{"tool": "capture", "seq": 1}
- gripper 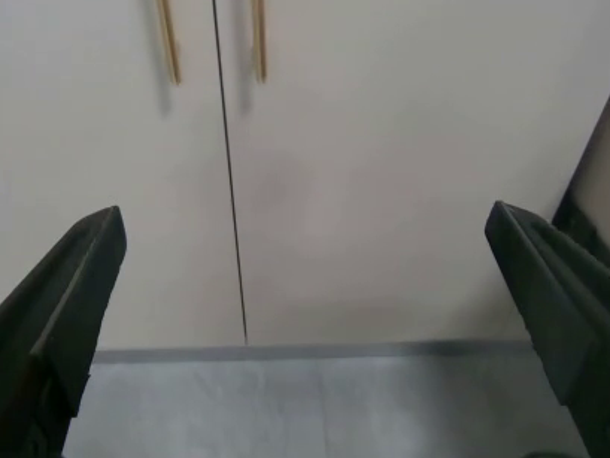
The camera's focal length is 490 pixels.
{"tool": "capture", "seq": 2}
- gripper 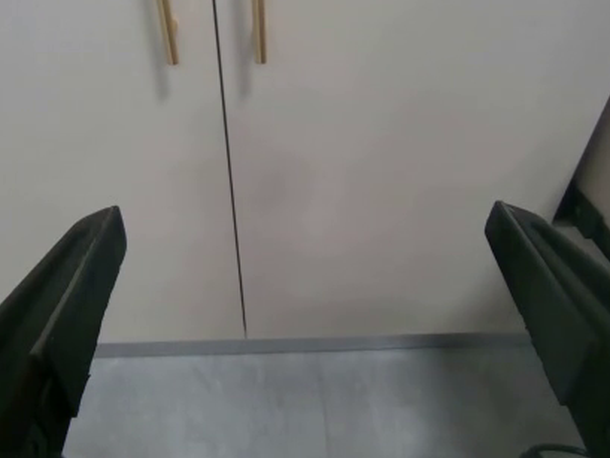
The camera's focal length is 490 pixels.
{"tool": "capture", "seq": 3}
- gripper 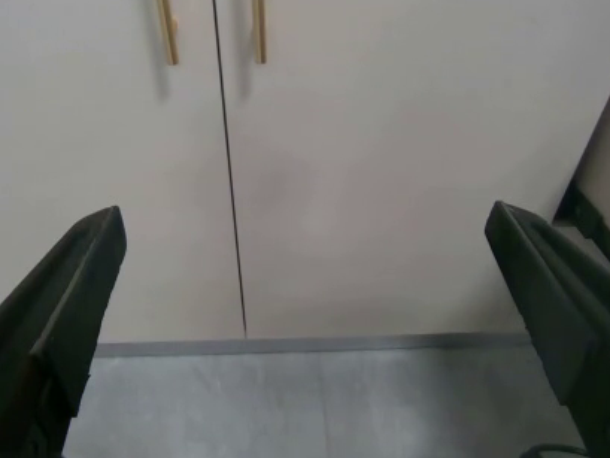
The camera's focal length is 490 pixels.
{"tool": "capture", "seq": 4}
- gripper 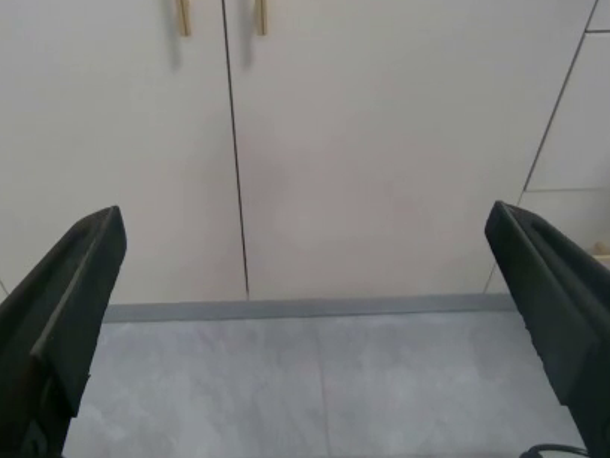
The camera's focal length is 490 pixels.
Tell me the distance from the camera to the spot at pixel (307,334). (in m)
0.936

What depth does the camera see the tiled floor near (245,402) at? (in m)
0.834

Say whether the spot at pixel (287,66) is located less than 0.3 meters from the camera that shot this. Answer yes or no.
no

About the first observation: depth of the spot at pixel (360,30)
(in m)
0.468

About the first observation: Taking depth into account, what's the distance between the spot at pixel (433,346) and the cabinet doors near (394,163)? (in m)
0.483

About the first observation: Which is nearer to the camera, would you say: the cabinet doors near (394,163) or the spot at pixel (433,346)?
cabinet doors near (394,163)

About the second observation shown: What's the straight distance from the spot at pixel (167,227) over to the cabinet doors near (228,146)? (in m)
0.143

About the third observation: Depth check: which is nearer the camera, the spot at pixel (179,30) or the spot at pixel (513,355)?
spot at pixel (179,30)

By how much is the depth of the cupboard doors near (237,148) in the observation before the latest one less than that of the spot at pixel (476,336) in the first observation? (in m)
0.280

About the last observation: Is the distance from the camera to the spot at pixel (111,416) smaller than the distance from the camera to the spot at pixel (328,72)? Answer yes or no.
no

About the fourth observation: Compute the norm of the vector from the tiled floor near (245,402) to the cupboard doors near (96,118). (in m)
0.530

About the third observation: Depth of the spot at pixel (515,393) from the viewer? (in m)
0.856

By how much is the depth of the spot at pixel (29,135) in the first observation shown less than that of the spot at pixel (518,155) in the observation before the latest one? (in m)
0.089

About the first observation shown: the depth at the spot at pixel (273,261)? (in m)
0.668

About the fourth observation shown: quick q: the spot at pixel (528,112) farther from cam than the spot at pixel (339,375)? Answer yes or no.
no

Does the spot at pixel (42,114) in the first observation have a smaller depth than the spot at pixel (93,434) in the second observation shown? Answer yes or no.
yes

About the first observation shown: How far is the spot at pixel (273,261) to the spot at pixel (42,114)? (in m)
0.338

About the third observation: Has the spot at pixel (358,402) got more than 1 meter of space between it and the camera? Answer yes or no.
no

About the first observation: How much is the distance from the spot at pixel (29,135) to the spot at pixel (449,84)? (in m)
0.451

